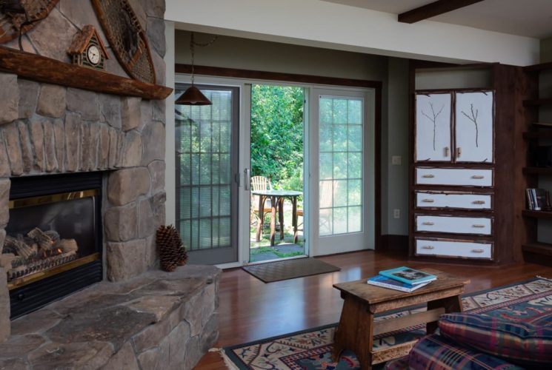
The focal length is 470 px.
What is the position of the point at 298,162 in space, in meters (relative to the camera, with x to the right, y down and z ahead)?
(0.44, -0.44, 9.13)

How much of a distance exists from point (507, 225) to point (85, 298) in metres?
4.41

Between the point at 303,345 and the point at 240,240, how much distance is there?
6.93 ft

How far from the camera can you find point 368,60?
5.59 m

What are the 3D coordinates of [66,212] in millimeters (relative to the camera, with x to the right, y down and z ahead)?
(-1133, 146, 2514)

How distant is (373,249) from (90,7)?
14.4 feet

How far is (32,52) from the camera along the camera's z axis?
1.94m

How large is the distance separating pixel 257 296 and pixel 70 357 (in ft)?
7.39

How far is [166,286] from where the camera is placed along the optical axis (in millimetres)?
2631

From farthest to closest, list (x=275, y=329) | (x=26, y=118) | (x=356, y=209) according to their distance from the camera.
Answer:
(x=356, y=209) → (x=275, y=329) → (x=26, y=118)

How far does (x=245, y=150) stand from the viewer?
4867 millimetres

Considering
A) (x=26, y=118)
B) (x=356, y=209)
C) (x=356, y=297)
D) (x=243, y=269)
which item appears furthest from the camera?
(x=356, y=209)

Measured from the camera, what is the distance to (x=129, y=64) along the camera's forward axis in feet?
8.68

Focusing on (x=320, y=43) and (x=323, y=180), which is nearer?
(x=320, y=43)

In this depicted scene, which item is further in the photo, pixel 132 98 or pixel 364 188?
pixel 364 188

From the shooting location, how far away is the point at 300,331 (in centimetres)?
311

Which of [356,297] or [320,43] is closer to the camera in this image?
[356,297]

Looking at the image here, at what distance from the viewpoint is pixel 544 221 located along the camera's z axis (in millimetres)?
5246

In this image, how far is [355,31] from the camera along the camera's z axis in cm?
400

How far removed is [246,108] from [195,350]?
2777 millimetres

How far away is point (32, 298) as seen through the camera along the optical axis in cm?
222

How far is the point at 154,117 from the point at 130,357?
1.53 m

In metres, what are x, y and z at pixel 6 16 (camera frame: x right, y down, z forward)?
(-1.04, -0.65, 1.79)
